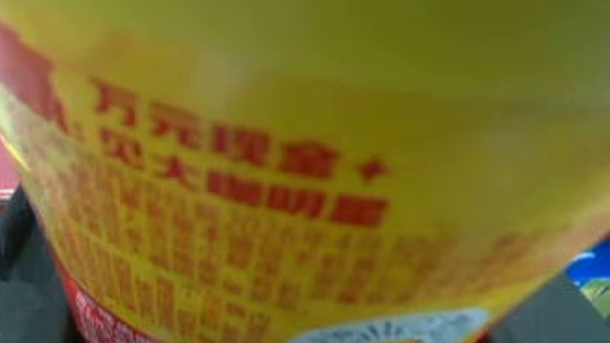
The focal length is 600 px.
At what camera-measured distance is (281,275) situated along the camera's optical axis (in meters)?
0.049

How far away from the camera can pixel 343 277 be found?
50 millimetres

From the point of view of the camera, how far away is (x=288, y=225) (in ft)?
0.145

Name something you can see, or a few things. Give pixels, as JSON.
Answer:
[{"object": "yellow can", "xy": [343, 70]}]

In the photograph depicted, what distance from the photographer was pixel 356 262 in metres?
0.048

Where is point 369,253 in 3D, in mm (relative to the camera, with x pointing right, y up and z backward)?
(5, -6, -47)

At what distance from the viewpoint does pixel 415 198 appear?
0.042 metres

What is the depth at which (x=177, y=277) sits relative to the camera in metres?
0.052

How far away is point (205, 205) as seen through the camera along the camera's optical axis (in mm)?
43

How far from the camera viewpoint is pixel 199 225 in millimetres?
45
